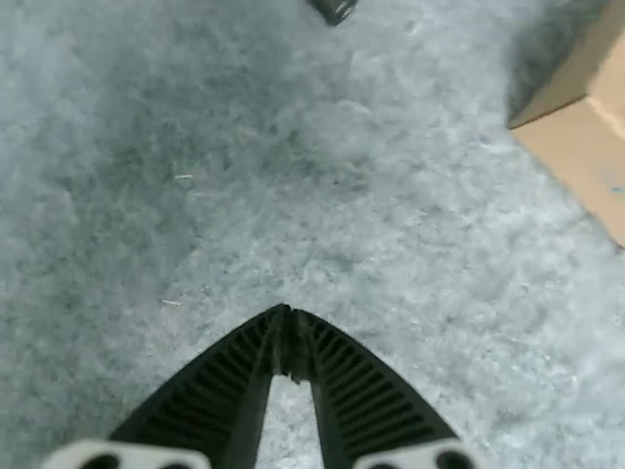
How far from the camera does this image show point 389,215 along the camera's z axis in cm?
19.5

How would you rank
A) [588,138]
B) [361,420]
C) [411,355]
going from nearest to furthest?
[361,420]
[588,138]
[411,355]

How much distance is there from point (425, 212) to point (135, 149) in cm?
12.6

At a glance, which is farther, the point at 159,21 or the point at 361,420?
the point at 159,21

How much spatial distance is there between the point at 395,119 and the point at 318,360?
0.420 ft

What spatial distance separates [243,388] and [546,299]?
166mm

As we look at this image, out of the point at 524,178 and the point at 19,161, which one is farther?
the point at 524,178

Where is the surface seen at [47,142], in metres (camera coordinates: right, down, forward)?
(-0.108, -0.036, 0.173)

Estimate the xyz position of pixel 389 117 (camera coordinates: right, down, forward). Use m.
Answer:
(0.029, -0.052, 0.196)

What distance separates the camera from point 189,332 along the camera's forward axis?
0.18 m

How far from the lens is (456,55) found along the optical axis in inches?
7.98

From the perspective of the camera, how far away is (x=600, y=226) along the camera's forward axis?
0.699 ft

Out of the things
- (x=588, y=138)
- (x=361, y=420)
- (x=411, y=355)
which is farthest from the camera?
(x=411, y=355)

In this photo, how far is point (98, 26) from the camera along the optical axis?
177 mm

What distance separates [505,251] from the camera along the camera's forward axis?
0.20 m

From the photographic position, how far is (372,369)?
0.328ft

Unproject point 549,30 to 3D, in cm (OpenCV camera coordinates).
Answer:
(10.8, -9.8, 21.1)

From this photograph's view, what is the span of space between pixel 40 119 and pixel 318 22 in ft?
0.39

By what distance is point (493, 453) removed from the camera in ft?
0.65

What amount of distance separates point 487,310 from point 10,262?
0.655 feet

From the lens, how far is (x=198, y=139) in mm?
182

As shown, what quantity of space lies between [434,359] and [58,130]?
182 mm

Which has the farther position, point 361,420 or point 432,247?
point 432,247
